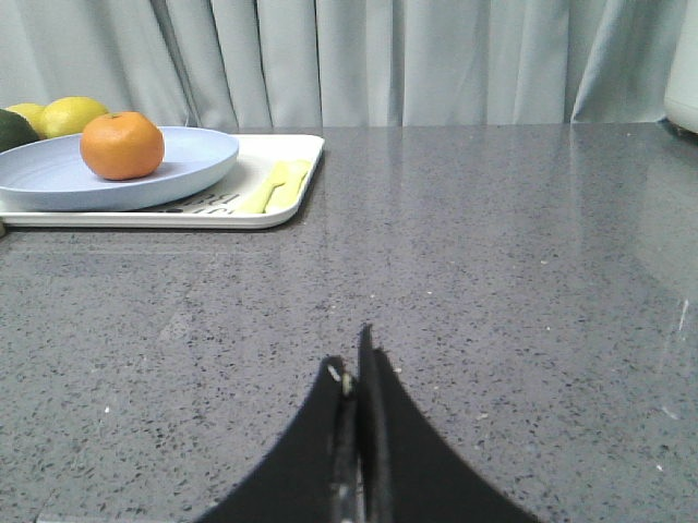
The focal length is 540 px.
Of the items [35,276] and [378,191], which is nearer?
[35,276]

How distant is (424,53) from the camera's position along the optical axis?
683 millimetres

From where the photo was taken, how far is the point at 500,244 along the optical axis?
385mm

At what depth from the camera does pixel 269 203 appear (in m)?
0.453

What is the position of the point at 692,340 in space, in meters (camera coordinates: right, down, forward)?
(0.175, 0.046, 0.274)

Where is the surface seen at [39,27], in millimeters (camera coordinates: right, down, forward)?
(-407, -295, 721)

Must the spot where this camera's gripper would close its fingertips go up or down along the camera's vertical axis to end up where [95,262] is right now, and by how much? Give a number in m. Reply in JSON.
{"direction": "up", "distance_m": 0.023}

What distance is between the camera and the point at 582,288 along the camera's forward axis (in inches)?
12.79

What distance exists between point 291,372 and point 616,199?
1.114 ft

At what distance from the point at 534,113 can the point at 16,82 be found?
71.1cm

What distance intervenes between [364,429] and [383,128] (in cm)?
68.4

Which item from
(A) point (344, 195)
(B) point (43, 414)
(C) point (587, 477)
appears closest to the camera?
(C) point (587, 477)

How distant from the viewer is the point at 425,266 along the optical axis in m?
0.356

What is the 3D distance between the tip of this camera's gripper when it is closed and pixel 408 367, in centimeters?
14.8

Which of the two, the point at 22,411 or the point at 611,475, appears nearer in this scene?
the point at 611,475

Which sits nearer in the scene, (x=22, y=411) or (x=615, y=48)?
(x=22, y=411)

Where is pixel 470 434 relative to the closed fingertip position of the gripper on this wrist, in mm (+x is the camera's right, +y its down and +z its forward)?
(48, 43, 103)

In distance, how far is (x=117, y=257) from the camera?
1.249ft

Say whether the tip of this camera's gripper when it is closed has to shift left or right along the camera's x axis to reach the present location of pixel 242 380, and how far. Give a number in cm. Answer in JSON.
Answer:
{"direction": "left", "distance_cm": 5.2}

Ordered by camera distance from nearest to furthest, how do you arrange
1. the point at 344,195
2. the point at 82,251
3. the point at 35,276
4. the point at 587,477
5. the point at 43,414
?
the point at 587,477
the point at 43,414
the point at 35,276
the point at 82,251
the point at 344,195

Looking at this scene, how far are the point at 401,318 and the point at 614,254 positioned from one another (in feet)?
0.551

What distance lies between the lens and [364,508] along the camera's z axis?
9.5 cm

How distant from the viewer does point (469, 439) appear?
0.217m

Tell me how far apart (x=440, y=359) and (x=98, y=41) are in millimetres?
677

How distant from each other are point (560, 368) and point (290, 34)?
588mm

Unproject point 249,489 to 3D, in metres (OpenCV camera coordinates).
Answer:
(-0.012, 0.030, 0.068)

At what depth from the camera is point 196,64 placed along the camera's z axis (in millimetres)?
727
